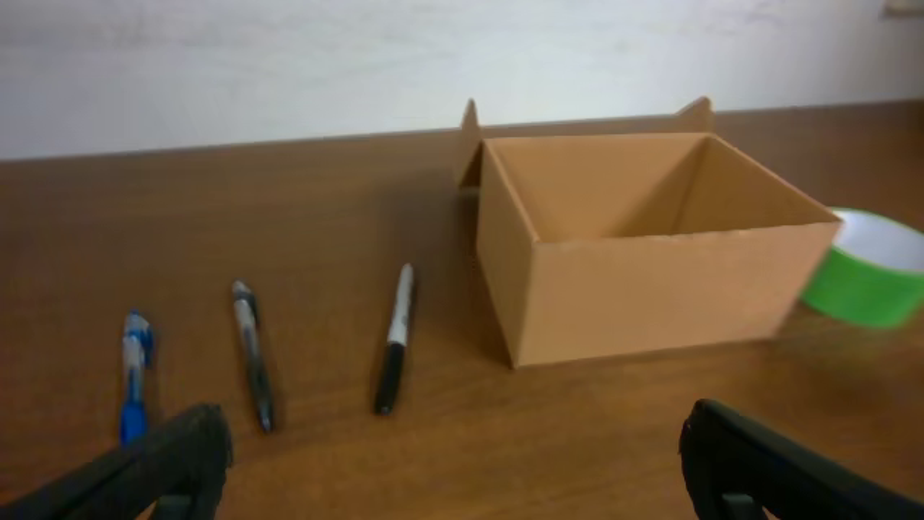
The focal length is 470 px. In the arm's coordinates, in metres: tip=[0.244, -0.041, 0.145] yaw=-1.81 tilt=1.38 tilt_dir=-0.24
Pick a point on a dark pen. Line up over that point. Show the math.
Dark pen: pixel (246, 302)
Where the gripper would land: below the picture
Gap right in the picture: about -0.151 m
Gap up in the picture: about 0.194 m
Picture right, in the arm's axes = (cos(yaw), sin(yaw)) = (cos(-1.81), sin(-1.81)) = (-0.237, -0.972)
Picture up, in the arm's axes = (-sin(yaw), cos(yaw)) = (0.972, -0.237)
Move = gap right * picture right + gap up * picture up = -0.151 * (-0.237, -0.972) + 0.194 * (0.972, -0.237) = (0.224, 0.101) m
New position = tip + move = (0.244, -0.041) + (0.224, 0.101) = (0.468, 0.060) m
Length of the move = sqrt(0.224^2 + 0.101^2) = 0.246 m
Lined up to begin with (within 0.02 m)? 0.246 >= 0.02, so no
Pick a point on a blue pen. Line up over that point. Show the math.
Blue pen: pixel (136, 337)
Where the gripper would land: below the picture
Gap right in the picture: about -0.210 m
Gap up in the picture: about 0.157 m
Picture right, in the arm's axes = (cos(yaw), sin(yaw)) = (cos(-1.81), sin(-1.81)) = (-0.237, -0.972)
Picture up, in the arm's axes = (-sin(yaw), cos(yaw)) = (0.972, -0.237)
Move = gap right * picture right + gap up * picture up = -0.210 * (-0.237, -0.972) + 0.157 * (0.972, -0.237) = (0.202, 0.167) m
New position = tip + move = (0.244, -0.041) + (0.202, 0.167) = (0.446, 0.126) m
Length of the move = sqrt(0.202^2 + 0.167^2) = 0.262 m
Lined up to begin with (within 0.02 m)? 0.262 >= 0.02, so no
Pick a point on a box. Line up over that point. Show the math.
Box: pixel (653, 246)
Where the gripper would land: below the picture
Gap right in the picture: about 0.105 m
Gap up in the picture: about 0.153 m
Picture right, in the arm's axes = (cos(yaw), sin(yaw)) = (cos(-1.81), sin(-1.81)) = (-0.237, -0.972)
Picture up, in the arm's axes = (-sin(yaw), cos(yaw)) = (0.972, -0.237)
Move = gap right * picture right + gap up * picture up = 0.105 * (-0.237, -0.972) + 0.153 * (0.972, -0.237) = (0.124, -0.138) m
New position = tip + move = (0.244, -0.041) + (0.124, -0.138) = (0.368, -0.179) m
Length of the move = sqrt(0.124^2 + (-0.138)^2) = 0.186 m
Lined up to begin with (within 0.02 m)? 0.186 >= 0.02, so no
